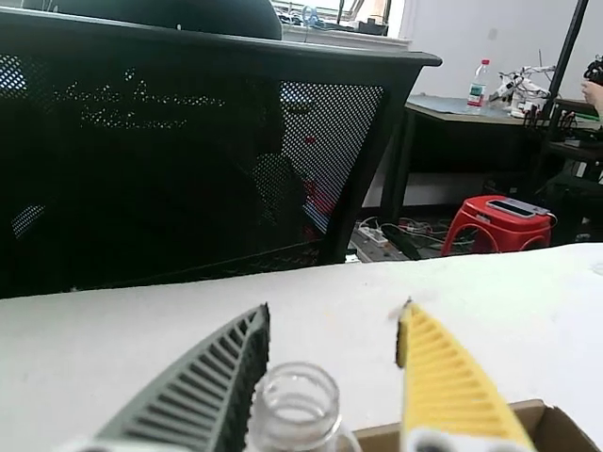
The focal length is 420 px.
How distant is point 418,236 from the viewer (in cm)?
214.7

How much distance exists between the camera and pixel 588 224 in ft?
5.04

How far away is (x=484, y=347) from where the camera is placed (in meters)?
0.29

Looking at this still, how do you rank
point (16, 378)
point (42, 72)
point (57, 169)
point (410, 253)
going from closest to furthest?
point (16, 378)
point (42, 72)
point (57, 169)
point (410, 253)

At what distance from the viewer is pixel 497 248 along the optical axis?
1.46 m

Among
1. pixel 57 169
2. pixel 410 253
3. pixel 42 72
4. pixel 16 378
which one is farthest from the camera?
pixel 410 253

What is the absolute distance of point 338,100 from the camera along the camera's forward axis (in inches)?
16.13

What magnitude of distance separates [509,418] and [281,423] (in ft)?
0.15

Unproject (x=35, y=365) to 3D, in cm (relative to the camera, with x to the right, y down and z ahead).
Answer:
(-15.1, 7.9, 24.0)

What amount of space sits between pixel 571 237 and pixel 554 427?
1.66 m

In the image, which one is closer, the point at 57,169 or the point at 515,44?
the point at 57,169

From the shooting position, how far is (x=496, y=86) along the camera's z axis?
2.28 m

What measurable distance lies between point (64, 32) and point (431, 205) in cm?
231.1

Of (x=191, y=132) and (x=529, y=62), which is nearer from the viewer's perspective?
(x=191, y=132)

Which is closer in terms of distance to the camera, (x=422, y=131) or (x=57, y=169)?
(x=57, y=169)

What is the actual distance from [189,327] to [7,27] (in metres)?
0.23

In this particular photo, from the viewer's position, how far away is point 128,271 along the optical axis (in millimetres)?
469

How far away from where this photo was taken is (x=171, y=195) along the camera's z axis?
0.42 m

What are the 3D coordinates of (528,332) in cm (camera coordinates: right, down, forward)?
(16.5, 7.8, 31.3)

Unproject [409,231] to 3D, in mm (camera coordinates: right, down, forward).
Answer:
(551, 23, 2194)

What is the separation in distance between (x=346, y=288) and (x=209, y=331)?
4.58 inches

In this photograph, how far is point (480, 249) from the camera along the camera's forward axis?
165.9cm

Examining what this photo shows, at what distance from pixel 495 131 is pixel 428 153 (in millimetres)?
374
